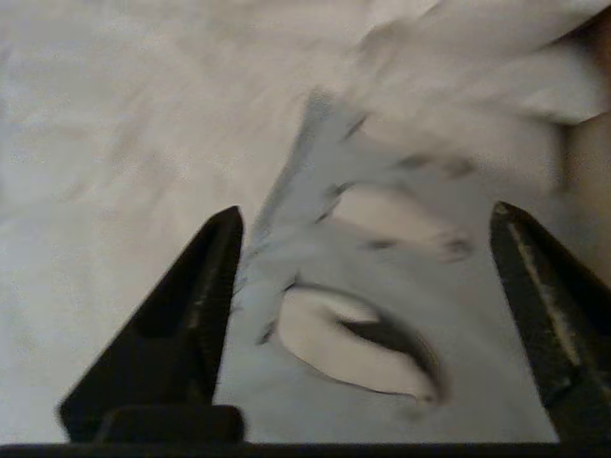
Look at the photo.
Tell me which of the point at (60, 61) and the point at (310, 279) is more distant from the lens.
The point at (60, 61), I'd say.
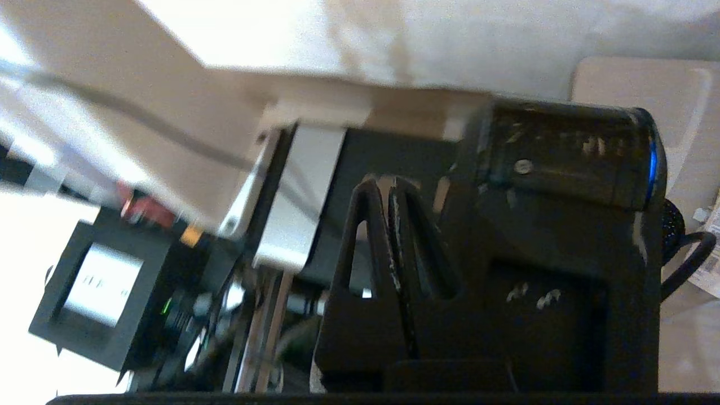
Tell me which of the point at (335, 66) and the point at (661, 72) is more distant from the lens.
The point at (335, 66), I'd say.
